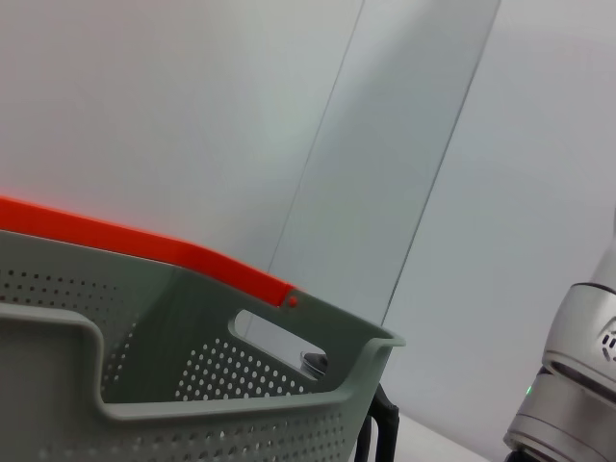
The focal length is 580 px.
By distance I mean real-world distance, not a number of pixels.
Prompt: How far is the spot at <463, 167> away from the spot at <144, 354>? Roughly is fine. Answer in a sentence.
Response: The segment joining the spot at <463, 167> and the spot at <144, 354> has a length of 62 centimeters.

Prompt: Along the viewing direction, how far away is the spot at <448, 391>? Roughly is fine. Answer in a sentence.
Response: From the lens, the spot at <448, 391> is about 95 centimeters away.

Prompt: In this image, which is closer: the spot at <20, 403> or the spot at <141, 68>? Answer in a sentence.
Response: Measured from the camera, the closer of the spot at <20, 403> and the spot at <141, 68> is the spot at <20, 403>.

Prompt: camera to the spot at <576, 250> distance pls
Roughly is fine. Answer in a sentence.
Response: Along the camera's viewing axis, the spot at <576, 250> is 88 centimeters out.

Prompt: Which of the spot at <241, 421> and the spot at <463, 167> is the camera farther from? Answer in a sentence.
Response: Measured from the camera, the farther of the spot at <241, 421> and the spot at <463, 167> is the spot at <463, 167>.

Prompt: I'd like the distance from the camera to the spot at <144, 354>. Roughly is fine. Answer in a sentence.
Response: As far as I can tell, the spot at <144, 354> is 54 centimeters from the camera.

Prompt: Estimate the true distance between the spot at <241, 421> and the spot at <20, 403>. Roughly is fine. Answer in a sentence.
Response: Taking depth into account, the spot at <241, 421> and the spot at <20, 403> are 12 centimeters apart.

